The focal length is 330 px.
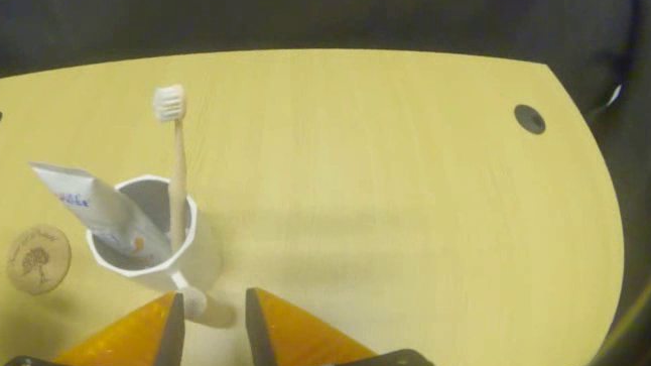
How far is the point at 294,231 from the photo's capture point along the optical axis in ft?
0.88

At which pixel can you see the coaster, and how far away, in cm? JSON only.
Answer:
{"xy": [38, 258], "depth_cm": 21.0}

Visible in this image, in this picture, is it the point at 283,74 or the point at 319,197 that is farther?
the point at 283,74

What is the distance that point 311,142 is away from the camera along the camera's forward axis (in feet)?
1.09

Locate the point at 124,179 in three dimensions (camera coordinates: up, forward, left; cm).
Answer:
(0.3, 27.6, 19.0)

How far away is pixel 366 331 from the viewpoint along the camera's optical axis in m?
0.22

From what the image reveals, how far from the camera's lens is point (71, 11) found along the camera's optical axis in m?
0.38

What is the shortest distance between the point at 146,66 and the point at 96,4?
18.9 cm

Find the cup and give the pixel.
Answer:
(155,243)

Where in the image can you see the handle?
(197,299)

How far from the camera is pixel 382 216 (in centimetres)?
28.4

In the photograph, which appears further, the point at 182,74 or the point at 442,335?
the point at 182,74

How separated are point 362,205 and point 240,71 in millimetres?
256

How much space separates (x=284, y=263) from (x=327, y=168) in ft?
0.36

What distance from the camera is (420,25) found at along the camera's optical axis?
445 mm

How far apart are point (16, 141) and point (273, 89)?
34.6cm

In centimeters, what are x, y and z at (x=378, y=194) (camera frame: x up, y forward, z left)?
(-1.1, 29.8, -4.8)

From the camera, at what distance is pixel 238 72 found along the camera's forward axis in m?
0.40

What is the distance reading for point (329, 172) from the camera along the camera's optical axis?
30.9 centimetres

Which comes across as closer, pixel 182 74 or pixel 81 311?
pixel 81 311
